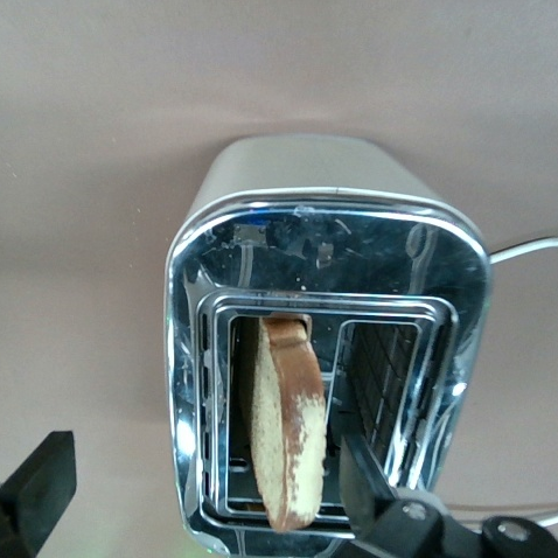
Operator: Gripper needs to go left or right to reach the bread seen at x=286, y=424? Answer in JSON.
Robot: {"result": "right"}
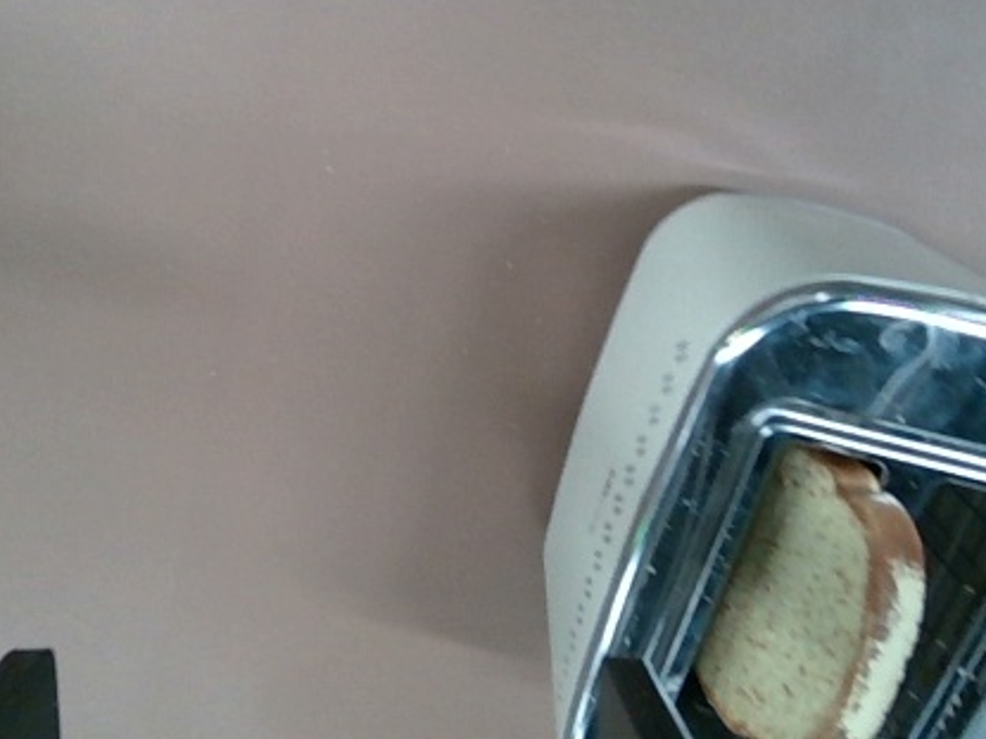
Operator: Gripper needs to go left or right to reach the bread seen at x=811, y=607? Answer in JSON.
Robot: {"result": "right"}
